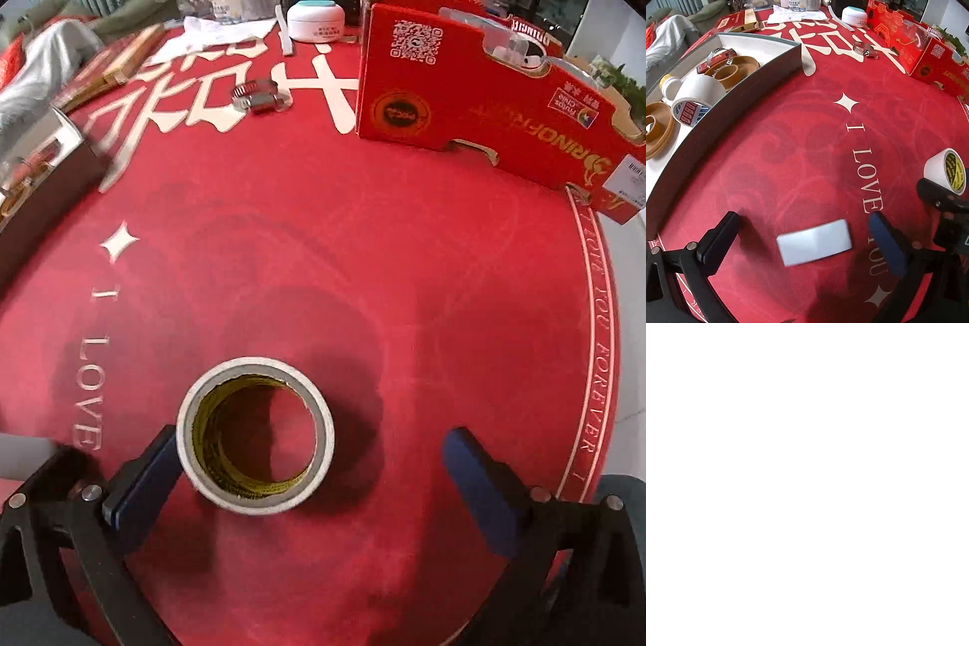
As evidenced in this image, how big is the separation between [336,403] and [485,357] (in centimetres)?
6.8

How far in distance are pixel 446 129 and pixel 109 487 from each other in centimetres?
22.4

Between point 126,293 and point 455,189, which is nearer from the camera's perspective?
point 126,293

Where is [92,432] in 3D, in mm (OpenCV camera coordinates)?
(-107, 49, 106)

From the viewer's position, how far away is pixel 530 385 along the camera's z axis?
11.6 centimetres

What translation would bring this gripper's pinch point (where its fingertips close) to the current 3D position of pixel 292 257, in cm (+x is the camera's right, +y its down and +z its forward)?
(-1.1, -7.3, 0.7)

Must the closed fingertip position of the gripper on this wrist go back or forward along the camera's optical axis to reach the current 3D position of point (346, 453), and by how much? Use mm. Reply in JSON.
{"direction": "back", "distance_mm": 19}

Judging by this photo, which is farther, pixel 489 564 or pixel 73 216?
pixel 73 216

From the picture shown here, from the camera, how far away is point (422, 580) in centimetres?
8.9

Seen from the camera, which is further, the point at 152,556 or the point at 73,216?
the point at 73,216

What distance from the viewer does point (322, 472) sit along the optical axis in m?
0.078

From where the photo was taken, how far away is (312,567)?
0.301 feet

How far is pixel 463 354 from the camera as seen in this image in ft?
0.397

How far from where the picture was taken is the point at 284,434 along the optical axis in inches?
4.32

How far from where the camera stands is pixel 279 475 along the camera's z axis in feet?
0.342

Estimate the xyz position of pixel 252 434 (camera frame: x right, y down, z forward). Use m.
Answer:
(-0.027, 0.042, 0.109)

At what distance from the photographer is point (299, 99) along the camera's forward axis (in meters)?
0.180

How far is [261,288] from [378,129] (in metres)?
0.119

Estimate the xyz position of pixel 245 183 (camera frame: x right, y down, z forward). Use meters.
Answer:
(-0.041, -0.075, 0.149)

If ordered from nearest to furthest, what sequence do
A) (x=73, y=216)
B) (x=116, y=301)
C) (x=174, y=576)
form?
(x=174, y=576) < (x=116, y=301) < (x=73, y=216)

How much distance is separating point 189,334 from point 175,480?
61 millimetres

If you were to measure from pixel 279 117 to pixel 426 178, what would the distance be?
10.5cm

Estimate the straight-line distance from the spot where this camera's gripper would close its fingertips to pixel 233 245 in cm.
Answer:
8.9

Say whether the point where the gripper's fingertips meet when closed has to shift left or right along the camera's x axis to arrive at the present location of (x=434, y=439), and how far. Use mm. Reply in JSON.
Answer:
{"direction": "right", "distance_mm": 47}

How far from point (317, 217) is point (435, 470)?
12.3 cm

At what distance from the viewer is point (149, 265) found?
0.133 m

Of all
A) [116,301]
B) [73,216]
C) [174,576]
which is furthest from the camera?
[73,216]
